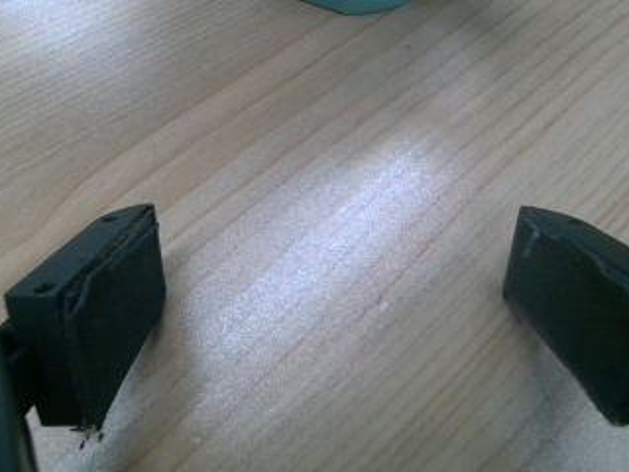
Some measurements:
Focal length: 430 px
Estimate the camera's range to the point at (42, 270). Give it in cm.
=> ~6.3 cm.
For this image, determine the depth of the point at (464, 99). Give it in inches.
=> ~5.1 in.
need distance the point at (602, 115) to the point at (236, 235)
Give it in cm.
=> ~11.4 cm.
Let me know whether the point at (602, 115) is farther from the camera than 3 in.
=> Yes.
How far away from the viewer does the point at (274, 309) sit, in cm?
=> ~10.0 cm.
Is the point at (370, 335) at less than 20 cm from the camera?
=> Yes.
